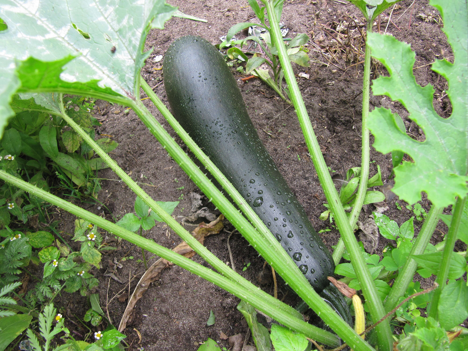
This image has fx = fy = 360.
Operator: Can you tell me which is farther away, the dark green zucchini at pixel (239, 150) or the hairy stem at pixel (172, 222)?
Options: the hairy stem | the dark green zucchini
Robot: the dark green zucchini
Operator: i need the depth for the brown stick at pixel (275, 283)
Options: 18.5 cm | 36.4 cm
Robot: 36.4 cm
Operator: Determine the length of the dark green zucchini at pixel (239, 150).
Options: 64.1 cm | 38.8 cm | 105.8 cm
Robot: 38.8 cm
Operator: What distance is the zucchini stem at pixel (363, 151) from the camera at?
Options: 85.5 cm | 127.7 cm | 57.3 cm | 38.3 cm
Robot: 38.3 cm
